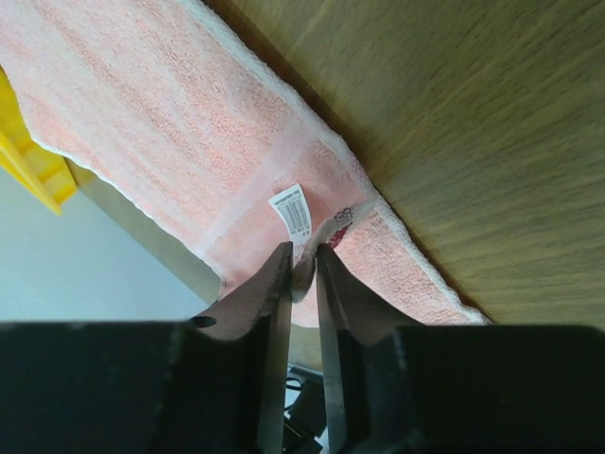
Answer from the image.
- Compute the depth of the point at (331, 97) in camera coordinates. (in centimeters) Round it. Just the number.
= 15
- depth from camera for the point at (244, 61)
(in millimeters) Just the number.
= 152
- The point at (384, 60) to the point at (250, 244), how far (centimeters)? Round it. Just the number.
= 21
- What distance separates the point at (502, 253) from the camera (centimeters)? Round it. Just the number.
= 15
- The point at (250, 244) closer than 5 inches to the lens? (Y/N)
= N
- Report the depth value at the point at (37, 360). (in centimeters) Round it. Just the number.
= 3
